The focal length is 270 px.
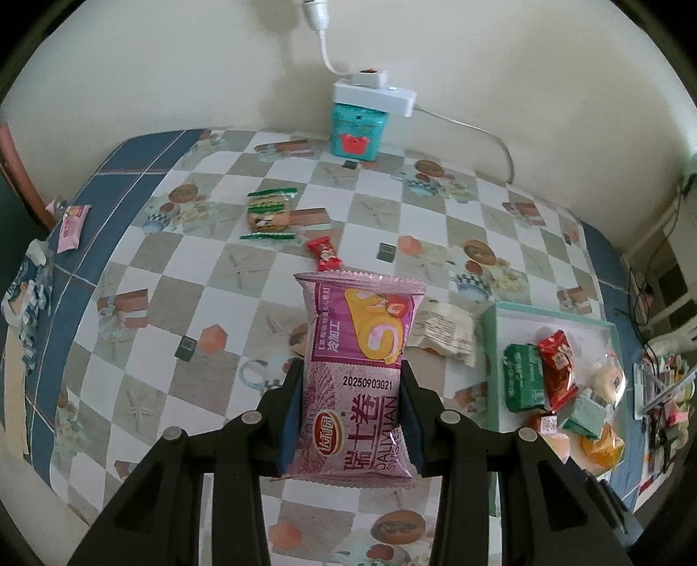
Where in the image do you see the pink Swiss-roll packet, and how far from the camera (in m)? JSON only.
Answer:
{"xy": [355, 379], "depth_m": 0.098}

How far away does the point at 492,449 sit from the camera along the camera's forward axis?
0.209 feet

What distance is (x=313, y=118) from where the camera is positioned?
38.9 centimetres

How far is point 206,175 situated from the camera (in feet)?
1.117

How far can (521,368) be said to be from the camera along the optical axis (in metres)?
0.231

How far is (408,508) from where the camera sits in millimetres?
187

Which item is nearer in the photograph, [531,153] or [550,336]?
[550,336]

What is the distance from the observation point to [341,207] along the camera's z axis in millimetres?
332

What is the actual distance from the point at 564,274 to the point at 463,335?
271mm

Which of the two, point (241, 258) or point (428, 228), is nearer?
point (241, 258)

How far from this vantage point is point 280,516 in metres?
0.173

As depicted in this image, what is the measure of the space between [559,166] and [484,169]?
170 millimetres

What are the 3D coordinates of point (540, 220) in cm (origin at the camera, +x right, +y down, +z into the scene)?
(35.8, -14.6, 38.7)

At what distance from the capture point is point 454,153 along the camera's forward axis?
0.405 metres

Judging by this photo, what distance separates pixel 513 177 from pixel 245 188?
0.483 meters

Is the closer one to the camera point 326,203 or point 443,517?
point 443,517

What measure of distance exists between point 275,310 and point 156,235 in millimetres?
209

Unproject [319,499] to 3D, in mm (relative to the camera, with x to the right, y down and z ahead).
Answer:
(-25, 176, 186)
